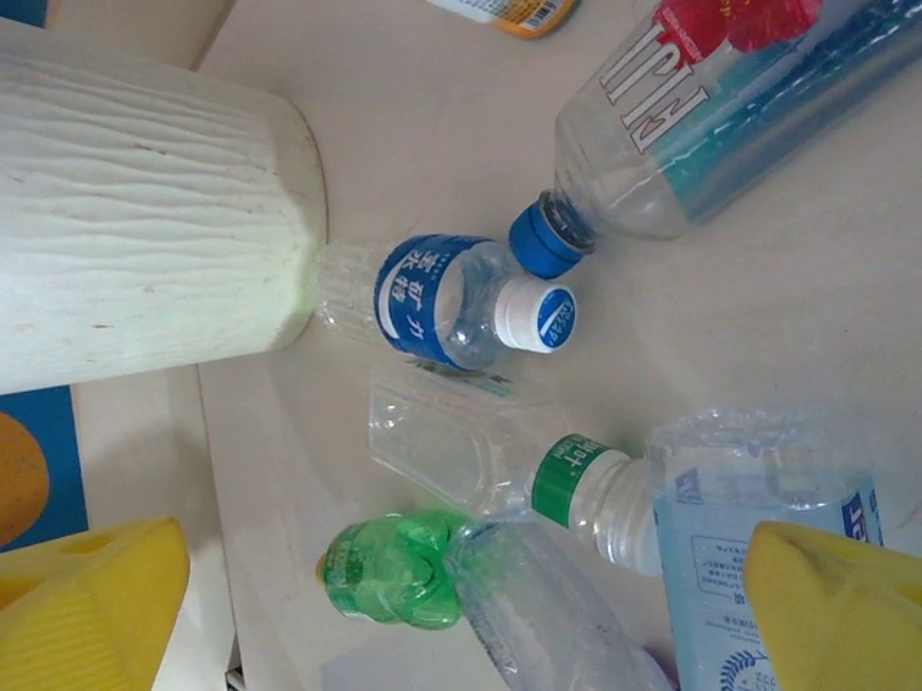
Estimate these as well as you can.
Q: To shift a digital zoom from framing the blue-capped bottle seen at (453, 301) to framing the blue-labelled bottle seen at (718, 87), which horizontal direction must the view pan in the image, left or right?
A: right
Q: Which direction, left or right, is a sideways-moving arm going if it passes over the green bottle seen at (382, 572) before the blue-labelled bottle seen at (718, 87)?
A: right
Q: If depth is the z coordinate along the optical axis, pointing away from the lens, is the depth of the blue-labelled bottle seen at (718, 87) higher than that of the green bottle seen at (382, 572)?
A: no
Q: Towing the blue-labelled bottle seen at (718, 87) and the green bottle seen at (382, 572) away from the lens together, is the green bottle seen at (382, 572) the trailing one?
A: no
